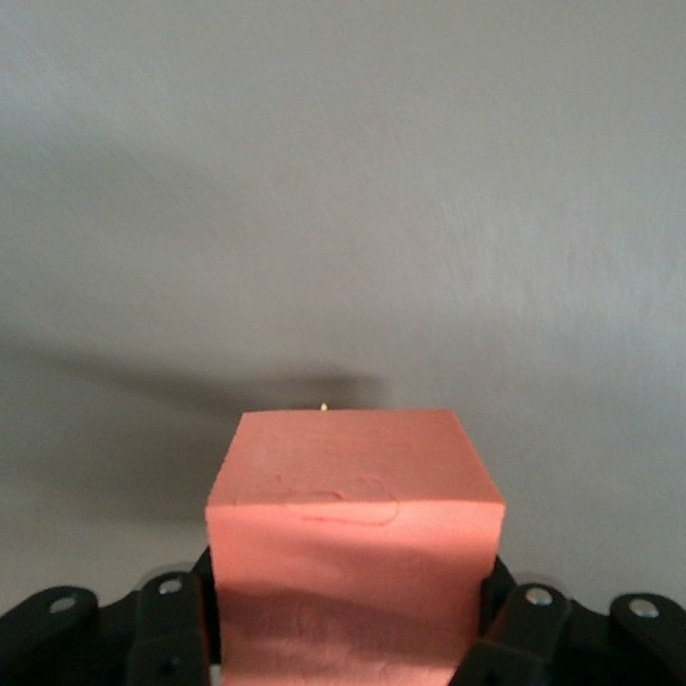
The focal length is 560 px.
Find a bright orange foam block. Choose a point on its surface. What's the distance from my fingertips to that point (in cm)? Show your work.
Where the fingertips would meet: at (355, 558), depth ≈ 16.4 cm
Bright orange foam block: at (355, 520), depth ≈ 11.3 cm
Forward = object depth - fingertip depth = 11.3 - 16.4 = -5.1 cm
Right of the fingertips ≈ 0.3 cm
Down from the fingertips ≈ -2.7 cm
Distance = √(forward² + right² + down²) = √((-5.1)² + 0.3² + (-2.7)²) = 5.8 cm
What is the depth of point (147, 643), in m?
0.091
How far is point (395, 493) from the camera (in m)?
0.117
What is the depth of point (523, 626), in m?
0.103
